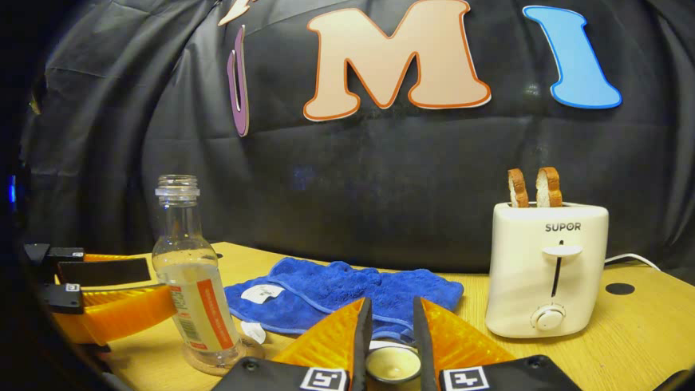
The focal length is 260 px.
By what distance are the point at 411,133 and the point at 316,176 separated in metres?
0.230

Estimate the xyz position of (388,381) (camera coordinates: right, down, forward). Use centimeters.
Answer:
(1.2, 9.2, 8.1)

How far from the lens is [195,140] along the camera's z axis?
2.527 feet

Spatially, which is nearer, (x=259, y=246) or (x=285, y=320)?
(x=285, y=320)

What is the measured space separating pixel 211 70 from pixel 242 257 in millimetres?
728

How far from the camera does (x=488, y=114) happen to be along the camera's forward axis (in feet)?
1.260

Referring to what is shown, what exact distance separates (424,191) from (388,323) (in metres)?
0.291

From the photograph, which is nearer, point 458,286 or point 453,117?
point 458,286

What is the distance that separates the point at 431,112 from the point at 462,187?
0.170m

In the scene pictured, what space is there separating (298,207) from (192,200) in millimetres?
400

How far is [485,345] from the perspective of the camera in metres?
0.075

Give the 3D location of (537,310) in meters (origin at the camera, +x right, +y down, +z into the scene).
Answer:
(0.182, 0.136, 0.176)

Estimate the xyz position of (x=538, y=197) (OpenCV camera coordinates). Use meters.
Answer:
(0.292, 0.005, 0.311)

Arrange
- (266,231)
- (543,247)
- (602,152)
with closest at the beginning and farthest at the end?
(543,247)
(602,152)
(266,231)

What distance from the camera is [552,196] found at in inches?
9.46

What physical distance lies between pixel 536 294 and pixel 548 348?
0.287 feet

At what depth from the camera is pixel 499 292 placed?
8.56 inches

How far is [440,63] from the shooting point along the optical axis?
0.403m

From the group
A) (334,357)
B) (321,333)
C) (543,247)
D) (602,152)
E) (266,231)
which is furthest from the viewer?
(266,231)

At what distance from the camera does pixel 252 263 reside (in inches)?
22.76

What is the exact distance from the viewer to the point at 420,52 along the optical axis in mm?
414

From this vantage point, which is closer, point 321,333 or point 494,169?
point 321,333

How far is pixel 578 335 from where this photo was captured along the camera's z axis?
15.7 centimetres
